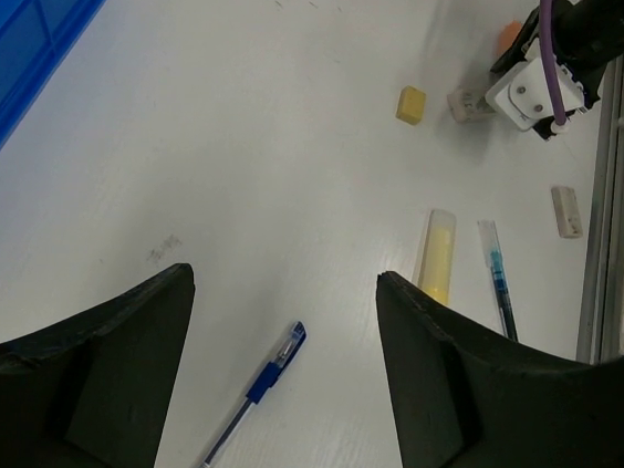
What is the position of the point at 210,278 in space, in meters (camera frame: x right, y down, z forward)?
(-0.075, 0.033, 0.319)

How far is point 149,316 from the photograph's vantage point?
0.355 ft

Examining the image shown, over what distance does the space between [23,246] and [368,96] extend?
314 millimetres

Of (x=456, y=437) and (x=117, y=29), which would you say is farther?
(x=117, y=29)

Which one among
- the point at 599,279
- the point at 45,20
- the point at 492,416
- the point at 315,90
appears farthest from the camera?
the point at 599,279

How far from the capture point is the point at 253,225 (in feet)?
1.122

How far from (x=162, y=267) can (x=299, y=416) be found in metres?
0.146

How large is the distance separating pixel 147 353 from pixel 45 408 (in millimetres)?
43

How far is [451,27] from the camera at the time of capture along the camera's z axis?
0.487 metres

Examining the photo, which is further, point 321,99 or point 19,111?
point 321,99

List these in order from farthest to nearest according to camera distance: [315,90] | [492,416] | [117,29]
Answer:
[315,90] → [117,29] → [492,416]

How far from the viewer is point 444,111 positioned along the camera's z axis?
44.7 centimetres

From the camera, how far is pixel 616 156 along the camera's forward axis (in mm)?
531

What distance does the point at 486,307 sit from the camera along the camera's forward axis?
0.399 metres

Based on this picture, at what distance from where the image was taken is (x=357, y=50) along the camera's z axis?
1.407ft

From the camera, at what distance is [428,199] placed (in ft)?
1.341

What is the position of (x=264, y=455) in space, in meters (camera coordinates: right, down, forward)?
(-0.033, 0.153, 0.299)

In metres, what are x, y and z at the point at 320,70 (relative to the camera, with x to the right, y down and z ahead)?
(0.008, -0.154, 0.406)

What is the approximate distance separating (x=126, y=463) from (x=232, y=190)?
0.864ft

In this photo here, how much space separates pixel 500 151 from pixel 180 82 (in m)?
0.327

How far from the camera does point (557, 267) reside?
17.47 inches

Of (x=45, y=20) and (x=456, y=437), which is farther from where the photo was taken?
(x=45, y=20)

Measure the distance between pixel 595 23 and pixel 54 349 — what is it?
0.415 metres
